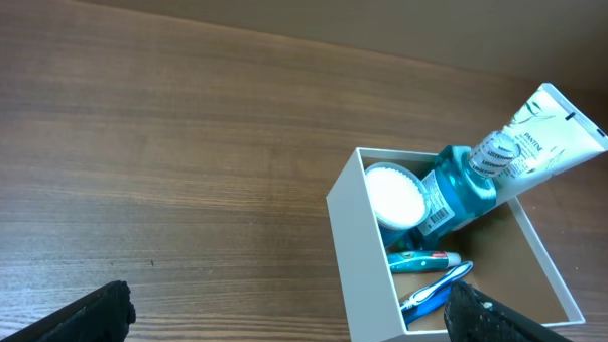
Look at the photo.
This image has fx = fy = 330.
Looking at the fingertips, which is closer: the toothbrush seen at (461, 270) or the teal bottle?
the teal bottle

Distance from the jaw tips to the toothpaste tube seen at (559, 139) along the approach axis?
20.8 cm

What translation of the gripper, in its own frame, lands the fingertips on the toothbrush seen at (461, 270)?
20.2 cm to the right, 18.9 cm down, 22.8 cm forward

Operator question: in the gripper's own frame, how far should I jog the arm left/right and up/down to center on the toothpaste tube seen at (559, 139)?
24.3 cm to the right, 2.1 cm down

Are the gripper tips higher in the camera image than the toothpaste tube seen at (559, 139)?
no

